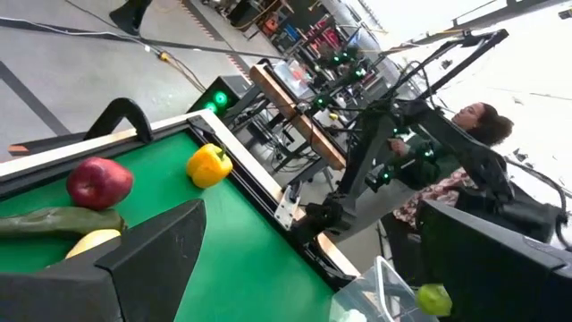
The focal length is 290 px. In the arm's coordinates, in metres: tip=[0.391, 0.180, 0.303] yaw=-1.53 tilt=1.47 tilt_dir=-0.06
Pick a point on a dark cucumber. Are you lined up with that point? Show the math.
Dark cucumber: at (54, 222)
Where the gripper would land if lowered vertically: below the image
Error right in the image ≈ -0.100 m
Error up in the image ≈ 0.155 m
Image right, in the arm's axes = (cos(yaw), sin(yaw)) = (cos(-1.53), sin(-1.53)) = (0.041, -0.999)
Image up, in the arm's axes = (-sin(yaw), cos(yaw)) = (0.999, 0.041)
Move = error right × image right + error up × image up = -0.100 × (0.041, -0.999) + 0.155 × (0.999, 0.041) = (0.151, 0.106) m
New position = tip + move = (0.391, 0.180) + (0.151, 0.106) = (0.542, 0.286) m
Length of the move = √(0.151² + 0.106²) = 0.184 m
Lined up (within 0.02 m)? 0.184 ≥ 0.02, so no
